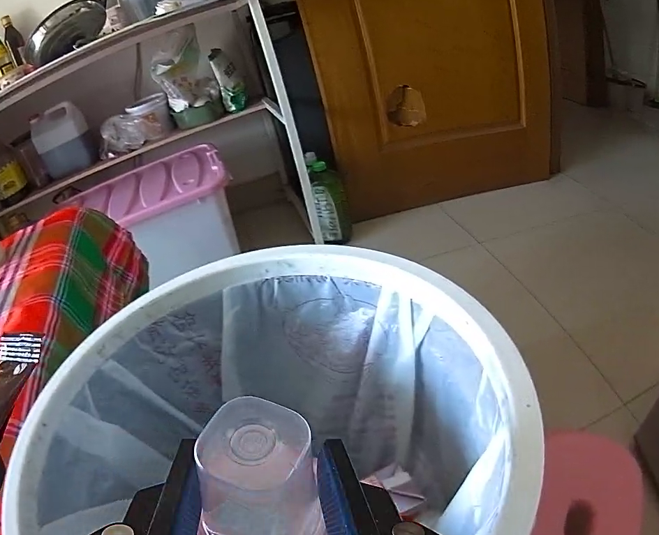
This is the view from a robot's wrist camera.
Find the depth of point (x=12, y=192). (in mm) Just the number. 1039
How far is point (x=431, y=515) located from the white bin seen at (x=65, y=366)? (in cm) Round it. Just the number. 23
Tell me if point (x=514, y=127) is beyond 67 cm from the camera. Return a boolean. True
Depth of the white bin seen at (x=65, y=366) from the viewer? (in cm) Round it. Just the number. 20
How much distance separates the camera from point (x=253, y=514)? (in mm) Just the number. 101
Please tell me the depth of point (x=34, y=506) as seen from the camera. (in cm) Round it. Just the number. 14
